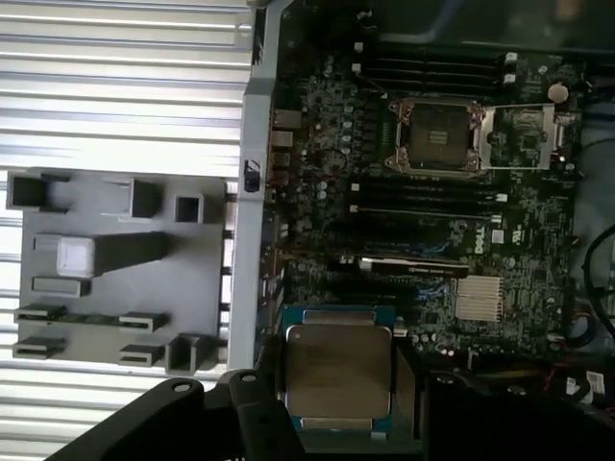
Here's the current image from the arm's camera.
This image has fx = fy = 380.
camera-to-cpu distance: 15.4 centimeters
